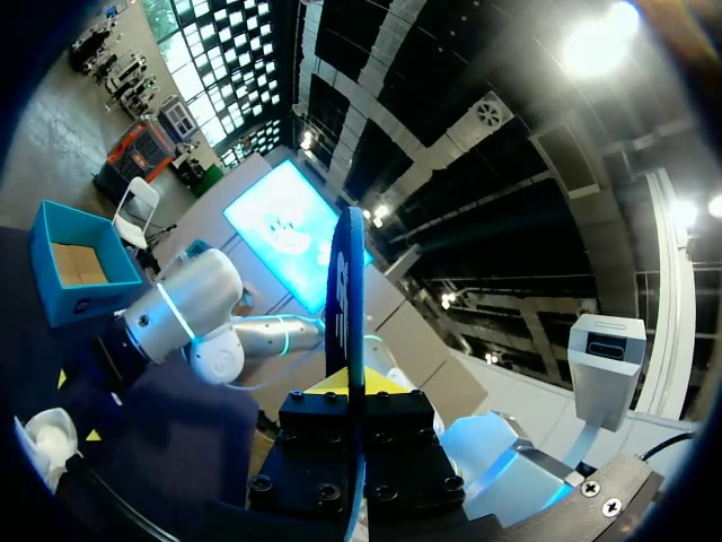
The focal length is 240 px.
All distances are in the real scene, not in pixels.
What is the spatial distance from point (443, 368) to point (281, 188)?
7.393 feet

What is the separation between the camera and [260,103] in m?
7.042

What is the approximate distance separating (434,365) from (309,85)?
916.5 centimetres

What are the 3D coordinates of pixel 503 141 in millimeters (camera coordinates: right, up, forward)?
(3328, 3102, 4095)

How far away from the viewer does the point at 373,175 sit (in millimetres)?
7784

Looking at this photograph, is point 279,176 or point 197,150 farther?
point 197,150

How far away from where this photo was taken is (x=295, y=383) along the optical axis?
2005 millimetres

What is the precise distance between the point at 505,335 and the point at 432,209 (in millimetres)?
5281

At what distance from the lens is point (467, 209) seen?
607.8 cm

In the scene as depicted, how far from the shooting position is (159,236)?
2.041m

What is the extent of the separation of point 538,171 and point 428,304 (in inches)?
255.56

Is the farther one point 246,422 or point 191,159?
point 191,159

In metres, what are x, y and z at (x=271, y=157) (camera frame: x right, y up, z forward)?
(-3.886, 5.282, 9.142)

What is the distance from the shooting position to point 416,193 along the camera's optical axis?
7.108 meters

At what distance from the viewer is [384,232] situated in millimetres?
9443

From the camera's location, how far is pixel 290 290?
1694 millimetres

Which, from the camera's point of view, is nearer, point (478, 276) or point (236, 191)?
point (236, 191)
